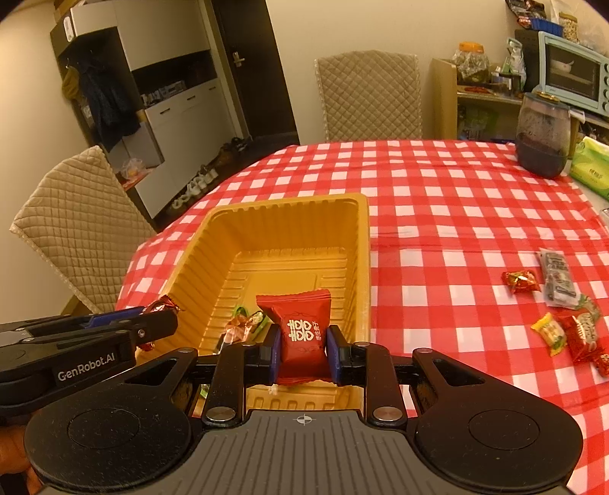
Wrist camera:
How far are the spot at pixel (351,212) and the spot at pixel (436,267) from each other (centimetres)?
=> Around 12.3 centimetres.
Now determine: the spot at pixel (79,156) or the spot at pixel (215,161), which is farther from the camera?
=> The spot at pixel (215,161).
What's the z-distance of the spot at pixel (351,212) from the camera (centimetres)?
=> Around 34.1 centimetres.
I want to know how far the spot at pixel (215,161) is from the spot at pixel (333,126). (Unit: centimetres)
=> Around 190.5 centimetres.
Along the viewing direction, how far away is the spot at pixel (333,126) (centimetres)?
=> Around 114.1 centimetres.
